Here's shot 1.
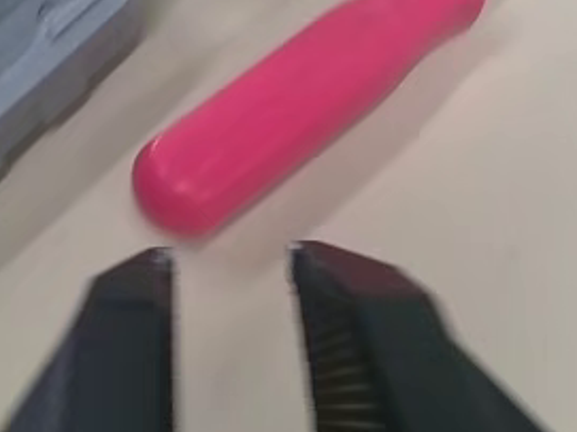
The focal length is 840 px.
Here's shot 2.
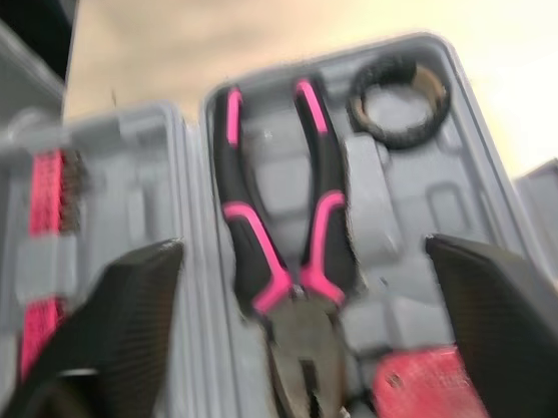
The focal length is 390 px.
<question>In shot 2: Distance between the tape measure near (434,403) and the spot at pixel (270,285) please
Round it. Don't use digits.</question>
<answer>Seven centimetres.</answer>
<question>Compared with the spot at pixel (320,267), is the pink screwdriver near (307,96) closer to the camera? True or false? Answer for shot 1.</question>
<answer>False.</answer>
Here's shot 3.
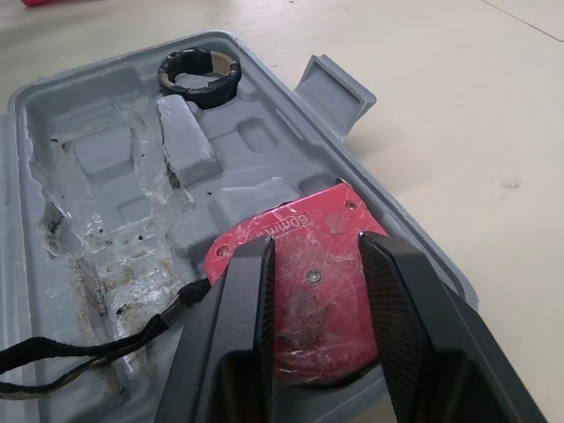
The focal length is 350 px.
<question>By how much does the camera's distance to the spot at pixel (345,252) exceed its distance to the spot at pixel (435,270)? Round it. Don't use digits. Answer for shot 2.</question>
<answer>Five centimetres.</answer>
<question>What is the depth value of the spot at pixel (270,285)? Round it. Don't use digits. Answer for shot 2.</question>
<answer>Fifteen centimetres.</answer>
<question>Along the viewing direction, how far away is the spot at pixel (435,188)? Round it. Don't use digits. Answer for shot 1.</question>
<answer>Eighteen centimetres.</answer>
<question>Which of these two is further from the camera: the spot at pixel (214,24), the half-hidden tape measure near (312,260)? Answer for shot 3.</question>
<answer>The spot at pixel (214,24).</answer>
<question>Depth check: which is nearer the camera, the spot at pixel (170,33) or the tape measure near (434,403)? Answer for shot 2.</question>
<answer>The tape measure near (434,403).</answer>
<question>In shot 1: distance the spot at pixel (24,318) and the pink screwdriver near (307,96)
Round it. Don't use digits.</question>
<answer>Seven centimetres.</answer>
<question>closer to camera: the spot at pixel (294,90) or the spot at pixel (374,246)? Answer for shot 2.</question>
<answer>The spot at pixel (374,246).</answer>
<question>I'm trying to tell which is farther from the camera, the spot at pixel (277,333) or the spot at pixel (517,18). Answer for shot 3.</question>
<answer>The spot at pixel (517,18).</answer>
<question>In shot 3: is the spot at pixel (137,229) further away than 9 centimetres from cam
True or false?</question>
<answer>True.</answer>
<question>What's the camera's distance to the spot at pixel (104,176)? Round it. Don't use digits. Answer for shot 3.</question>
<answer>Fifteen centimetres.</answer>
